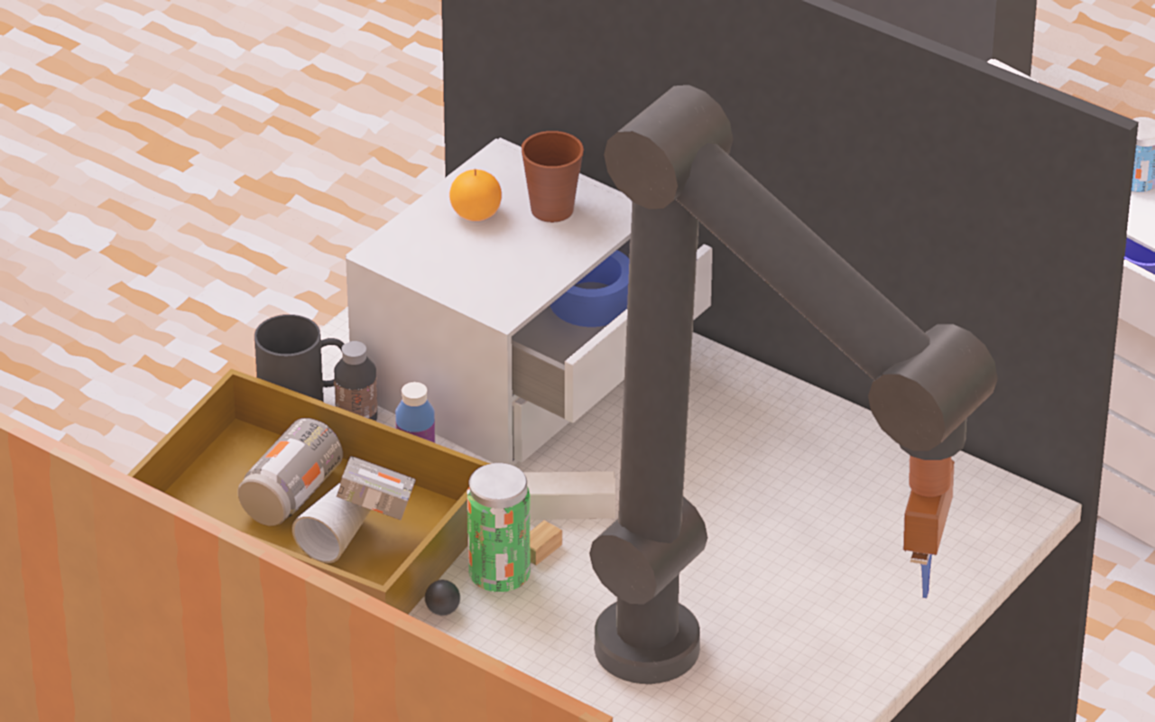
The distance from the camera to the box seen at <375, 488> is 5.09 m.
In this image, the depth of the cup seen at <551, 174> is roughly 5.25 m.
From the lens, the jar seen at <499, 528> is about 5.03 m away.
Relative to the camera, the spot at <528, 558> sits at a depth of 5.09 m.
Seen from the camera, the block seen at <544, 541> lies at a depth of 5.13 m.
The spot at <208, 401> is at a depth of 5.27 m.
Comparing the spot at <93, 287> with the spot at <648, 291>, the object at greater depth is the spot at <93, 287>.
